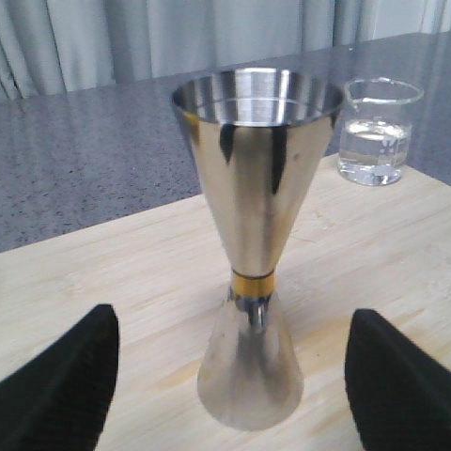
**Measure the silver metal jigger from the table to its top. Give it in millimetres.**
113

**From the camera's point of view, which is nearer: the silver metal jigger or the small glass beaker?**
silver metal jigger

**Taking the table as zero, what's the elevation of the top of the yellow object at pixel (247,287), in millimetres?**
57

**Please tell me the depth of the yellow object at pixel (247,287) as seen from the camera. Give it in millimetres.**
146

